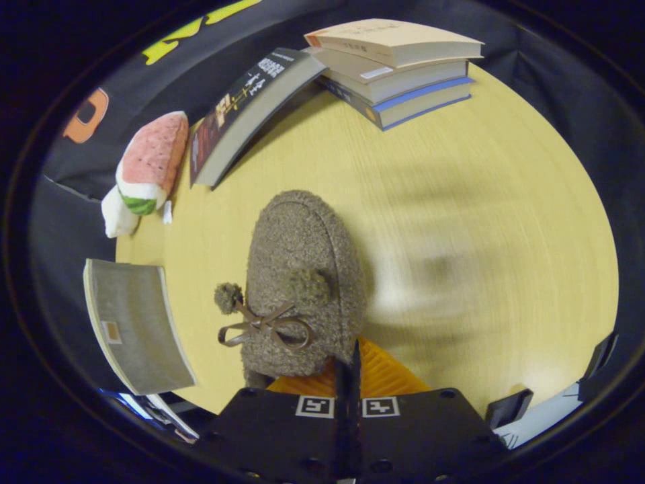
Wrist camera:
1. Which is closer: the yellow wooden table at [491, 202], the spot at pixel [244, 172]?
yellow wooden table at [491, 202]
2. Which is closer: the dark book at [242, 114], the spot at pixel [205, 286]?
dark book at [242, 114]
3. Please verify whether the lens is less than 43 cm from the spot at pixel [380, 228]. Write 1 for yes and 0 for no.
1
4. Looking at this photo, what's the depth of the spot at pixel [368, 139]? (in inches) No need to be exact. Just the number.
9
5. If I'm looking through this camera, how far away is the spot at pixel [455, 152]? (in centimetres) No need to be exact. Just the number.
19
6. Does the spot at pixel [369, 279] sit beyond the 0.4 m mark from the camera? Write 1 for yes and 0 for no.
0
